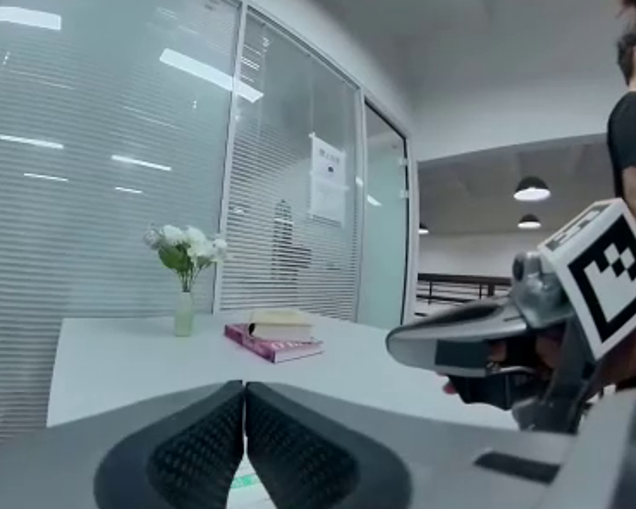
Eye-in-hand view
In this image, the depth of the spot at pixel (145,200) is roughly 77 cm.
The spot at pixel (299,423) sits 7 cm from the camera.
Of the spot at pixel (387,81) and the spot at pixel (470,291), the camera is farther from the spot at pixel (470,291).
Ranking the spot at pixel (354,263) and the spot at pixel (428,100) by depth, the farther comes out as the spot at pixel (428,100).
